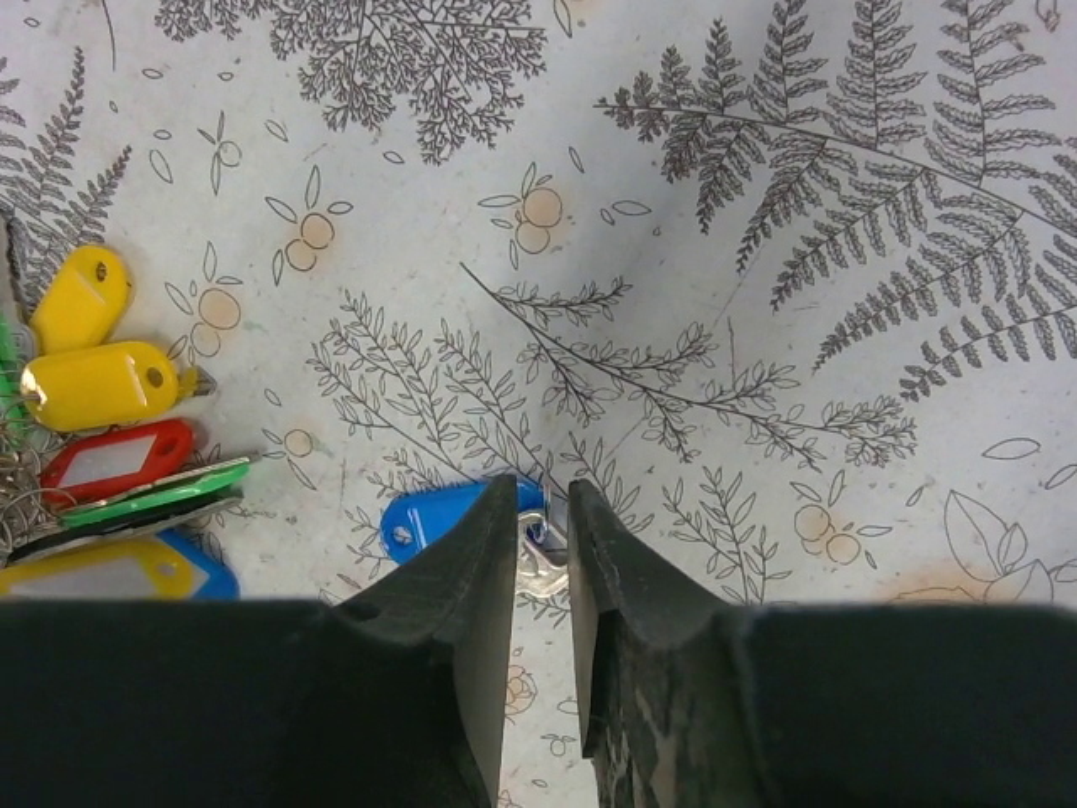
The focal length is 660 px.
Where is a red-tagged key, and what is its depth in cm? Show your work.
Location: (98, 467)
Edges: (40, 483), (191, 442)
Span in the image = √((191 − 40)² + (483 − 442)²) = 156 px
Actual span ≈ 4.4 cm
Distance = focal length × actual span / span in the image = 660 × 4.4 / 156 = 18.6 cm
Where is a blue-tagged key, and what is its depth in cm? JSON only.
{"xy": [416, 520], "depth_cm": 18.0}
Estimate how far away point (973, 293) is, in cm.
15.2
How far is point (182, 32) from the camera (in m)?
0.17
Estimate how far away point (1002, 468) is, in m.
0.16
